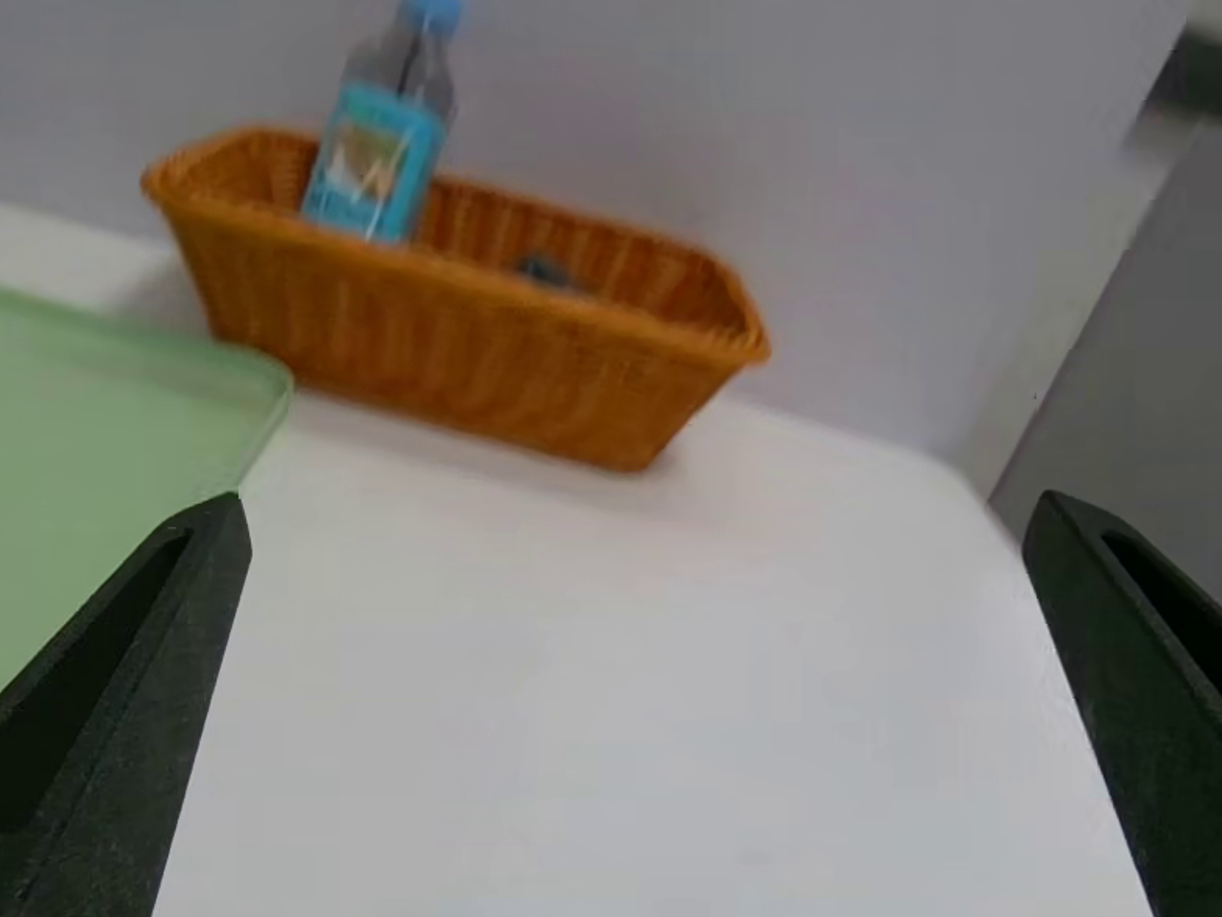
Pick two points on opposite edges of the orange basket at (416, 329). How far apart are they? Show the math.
True size ≈ 25.5 cm
Edge pixels: (167, 220), (727, 380)
Apparent size = √((727 − 167)² + (380 − 220)²) = 582 px
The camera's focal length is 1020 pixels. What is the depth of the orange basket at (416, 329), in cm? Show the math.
Distance from the camera = focal length × true size ÷ apparent size = 1020 × 25.5 ÷ 582 = 44.7 cm
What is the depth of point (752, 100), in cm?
58.3
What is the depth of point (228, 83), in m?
0.58
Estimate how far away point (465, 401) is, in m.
0.49
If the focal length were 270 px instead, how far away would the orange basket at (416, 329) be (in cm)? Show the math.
Distance from the camera = focal length × true size ÷ apparent size = 270 × 25.5 ÷ 582 = 11.8 cm
